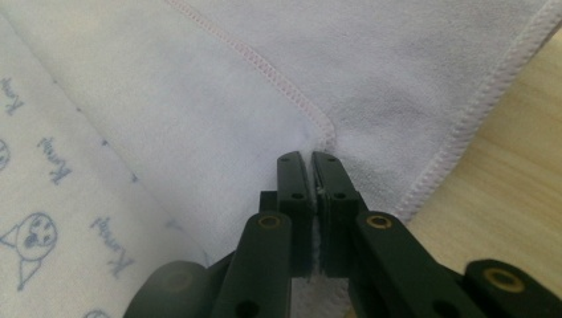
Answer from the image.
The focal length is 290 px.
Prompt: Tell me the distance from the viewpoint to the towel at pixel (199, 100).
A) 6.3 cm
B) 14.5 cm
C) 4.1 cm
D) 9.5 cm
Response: B) 14.5 cm

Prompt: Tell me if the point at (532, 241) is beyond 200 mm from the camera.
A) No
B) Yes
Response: A) No

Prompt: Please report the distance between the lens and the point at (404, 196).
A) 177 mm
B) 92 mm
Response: B) 92 mm

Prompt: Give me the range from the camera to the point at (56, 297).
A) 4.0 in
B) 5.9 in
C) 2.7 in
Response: A) 4.0 in

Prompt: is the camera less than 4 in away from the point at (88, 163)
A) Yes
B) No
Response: B) No

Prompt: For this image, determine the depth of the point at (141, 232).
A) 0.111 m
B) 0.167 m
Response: A) 0.111 m

